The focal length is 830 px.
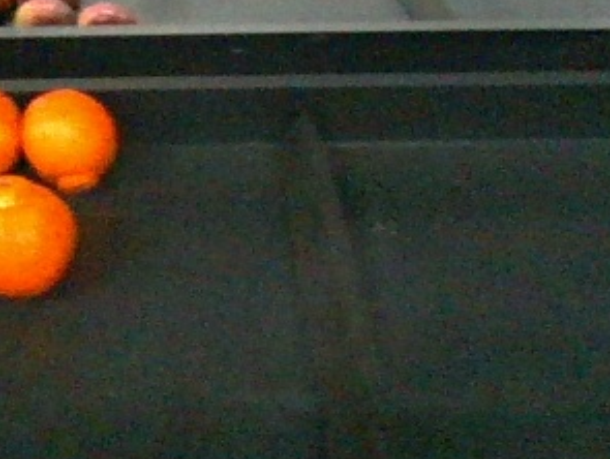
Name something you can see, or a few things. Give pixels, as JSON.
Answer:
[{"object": "divider", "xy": [323, 292]}]

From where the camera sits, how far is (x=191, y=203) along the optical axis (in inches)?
30.26

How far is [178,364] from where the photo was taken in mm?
617

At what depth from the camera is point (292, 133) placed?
2.781ft

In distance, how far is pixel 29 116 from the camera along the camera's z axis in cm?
74.5

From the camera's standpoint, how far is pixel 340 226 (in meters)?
0.741

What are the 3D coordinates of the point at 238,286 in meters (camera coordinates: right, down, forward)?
(-0.056, 0.047, 0.691)

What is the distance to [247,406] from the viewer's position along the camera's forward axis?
0.594m

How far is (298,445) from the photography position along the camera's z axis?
22.46 inches

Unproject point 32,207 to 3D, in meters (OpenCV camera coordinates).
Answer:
(-0.215, -0.017, 0.631)

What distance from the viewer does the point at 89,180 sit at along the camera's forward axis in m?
0.759
